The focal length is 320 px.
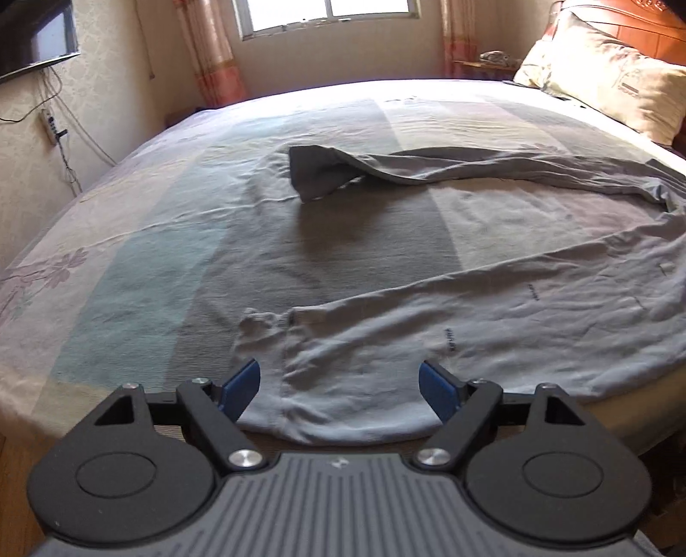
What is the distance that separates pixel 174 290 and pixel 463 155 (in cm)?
41.8

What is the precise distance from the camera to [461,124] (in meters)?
0.571

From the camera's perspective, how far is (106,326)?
26.3 centimetres

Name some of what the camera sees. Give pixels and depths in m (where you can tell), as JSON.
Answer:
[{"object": "pillow", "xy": [608, 73]}, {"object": "bed", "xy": [129, 240], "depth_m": 0.385}, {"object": "grey trousers", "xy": [428, 326], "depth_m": 0.214}]

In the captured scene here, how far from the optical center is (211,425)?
0.238 ft

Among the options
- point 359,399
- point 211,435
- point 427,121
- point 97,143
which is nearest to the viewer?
point 211,435

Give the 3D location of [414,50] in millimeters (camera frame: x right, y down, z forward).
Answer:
(580, -1863, 1931)

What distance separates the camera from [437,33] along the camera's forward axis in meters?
1.822

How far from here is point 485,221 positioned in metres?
0.298

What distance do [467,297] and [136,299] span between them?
0.315 m

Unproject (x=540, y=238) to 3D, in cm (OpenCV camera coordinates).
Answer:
(20.0, -5.1, 27.2)

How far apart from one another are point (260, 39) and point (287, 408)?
8.840 feet

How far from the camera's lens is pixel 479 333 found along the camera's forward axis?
203 mm

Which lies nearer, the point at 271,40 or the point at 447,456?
the point at 447,456

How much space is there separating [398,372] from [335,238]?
0.157 metres

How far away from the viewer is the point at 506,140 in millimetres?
498

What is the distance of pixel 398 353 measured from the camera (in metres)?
0.202
